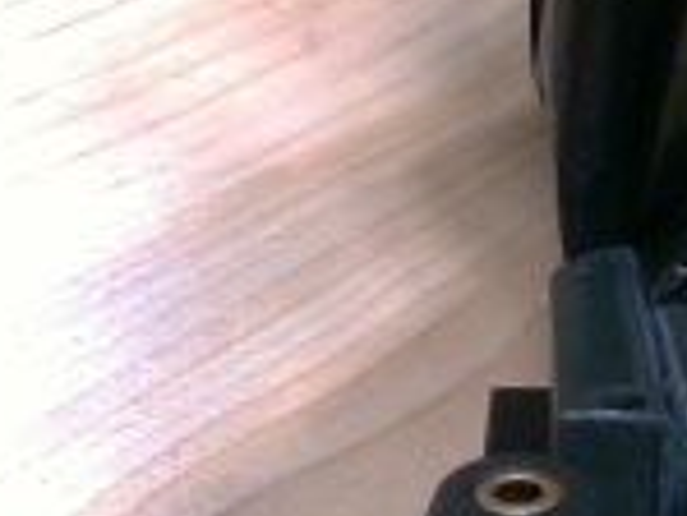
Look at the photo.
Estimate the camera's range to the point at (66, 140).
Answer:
The depth is 13.5 centimetres.
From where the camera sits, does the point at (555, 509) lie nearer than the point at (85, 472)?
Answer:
Yes
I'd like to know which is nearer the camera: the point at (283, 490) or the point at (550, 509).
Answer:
The point at (550, 509) is closer.
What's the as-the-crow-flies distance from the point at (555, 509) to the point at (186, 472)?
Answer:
About 5.9 centimetres.
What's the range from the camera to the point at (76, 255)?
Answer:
Estimated at 12.9 centimetres.
